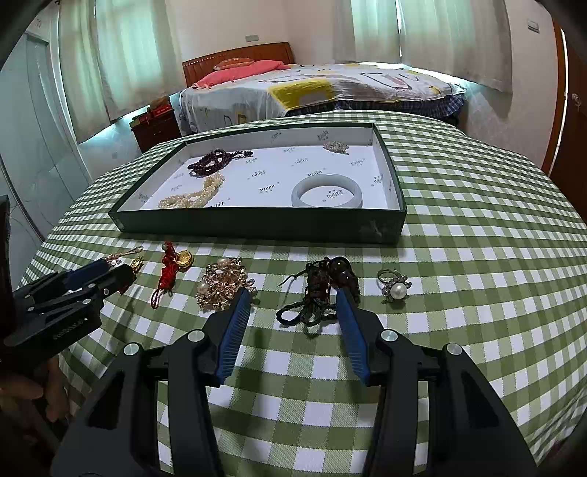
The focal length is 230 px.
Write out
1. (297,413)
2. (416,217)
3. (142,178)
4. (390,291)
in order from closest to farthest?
(297,413) → (390,291) → (416,217) → (142,178)

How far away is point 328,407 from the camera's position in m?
0.097

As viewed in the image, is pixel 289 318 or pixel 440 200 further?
pixel 440 200

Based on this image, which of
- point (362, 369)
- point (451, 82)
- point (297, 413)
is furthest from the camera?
point (451, 82)

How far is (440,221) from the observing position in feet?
0.603

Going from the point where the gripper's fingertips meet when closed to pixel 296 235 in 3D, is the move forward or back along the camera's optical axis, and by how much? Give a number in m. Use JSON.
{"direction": "forward", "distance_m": 0.055}

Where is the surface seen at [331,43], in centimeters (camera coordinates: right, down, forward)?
(38.9, -199.7, 168.4)

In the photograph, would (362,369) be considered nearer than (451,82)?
Yes

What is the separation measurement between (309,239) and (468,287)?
13.7cm

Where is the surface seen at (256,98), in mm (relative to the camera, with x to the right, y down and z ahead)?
(-116, -430, 604)

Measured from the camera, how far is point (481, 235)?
0.535 feet

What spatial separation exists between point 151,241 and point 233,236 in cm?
10.7

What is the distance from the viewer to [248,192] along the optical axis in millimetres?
253

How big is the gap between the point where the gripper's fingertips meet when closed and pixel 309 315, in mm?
20

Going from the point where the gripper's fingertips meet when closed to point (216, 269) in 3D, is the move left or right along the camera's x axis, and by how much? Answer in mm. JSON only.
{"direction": "left", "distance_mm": 60}

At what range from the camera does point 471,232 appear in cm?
16.8

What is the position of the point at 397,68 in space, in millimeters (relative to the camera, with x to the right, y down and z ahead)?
(828, -1344, 1292)

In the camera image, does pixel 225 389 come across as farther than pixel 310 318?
No

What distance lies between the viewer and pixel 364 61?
145.4 centimetres

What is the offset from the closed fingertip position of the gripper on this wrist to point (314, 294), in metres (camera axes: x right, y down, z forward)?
(0.012, 0.000, 0.012)

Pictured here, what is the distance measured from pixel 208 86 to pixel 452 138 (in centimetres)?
202.2

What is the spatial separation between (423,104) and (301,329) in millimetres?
1214

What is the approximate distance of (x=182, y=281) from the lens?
17.3 centimetres

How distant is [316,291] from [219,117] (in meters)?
1.095

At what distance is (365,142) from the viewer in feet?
1.009

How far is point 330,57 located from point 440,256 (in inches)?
100.56

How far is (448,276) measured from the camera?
0.142 metres
